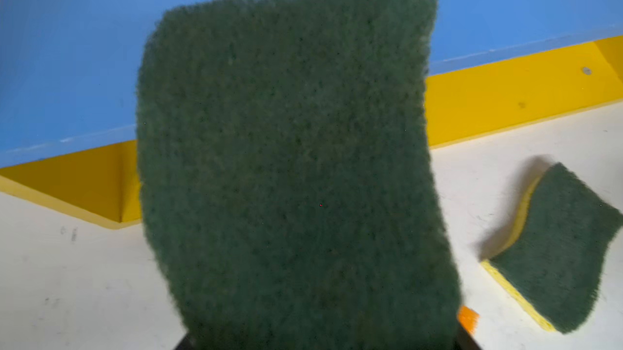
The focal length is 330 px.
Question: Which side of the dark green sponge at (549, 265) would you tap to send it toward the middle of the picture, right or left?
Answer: right

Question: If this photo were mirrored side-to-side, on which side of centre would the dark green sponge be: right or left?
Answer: left

